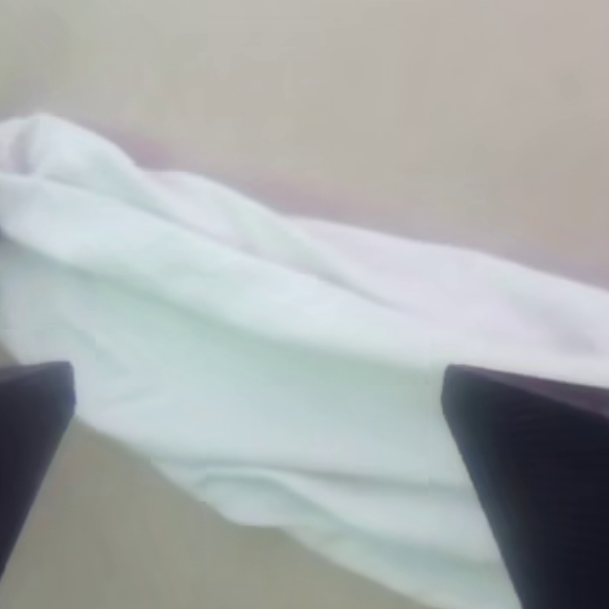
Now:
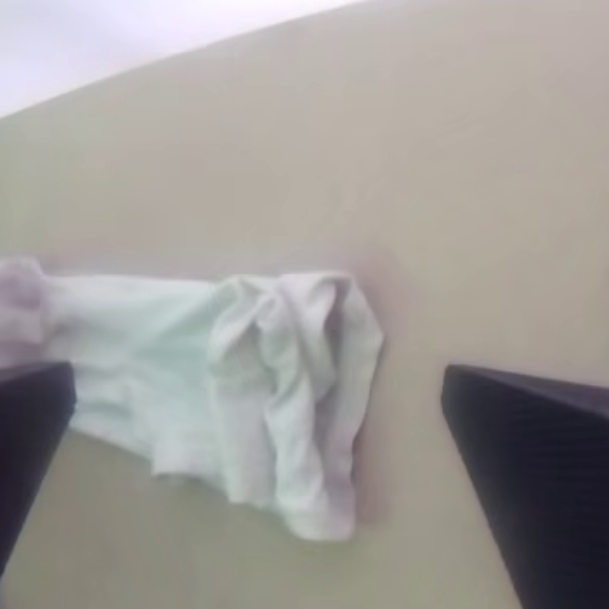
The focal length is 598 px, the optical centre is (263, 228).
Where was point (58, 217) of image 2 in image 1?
[57, 52]
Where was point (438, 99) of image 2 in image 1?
out of view
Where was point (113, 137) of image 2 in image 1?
out of view
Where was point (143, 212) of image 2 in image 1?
[191, 58]
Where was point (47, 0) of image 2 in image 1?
out of view
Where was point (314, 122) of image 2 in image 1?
out of view
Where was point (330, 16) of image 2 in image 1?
out of view
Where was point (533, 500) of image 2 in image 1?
on the gripper
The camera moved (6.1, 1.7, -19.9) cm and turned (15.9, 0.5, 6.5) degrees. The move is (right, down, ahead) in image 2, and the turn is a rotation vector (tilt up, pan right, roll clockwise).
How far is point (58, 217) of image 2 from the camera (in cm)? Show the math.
In image 1: (57, 52)
Lens distortion: too large to triangulate
Depth ≈ 62.5 cm
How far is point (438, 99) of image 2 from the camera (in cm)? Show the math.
In image 1: out of view, so can't triangulate
Depth ≈ 38.4 cm
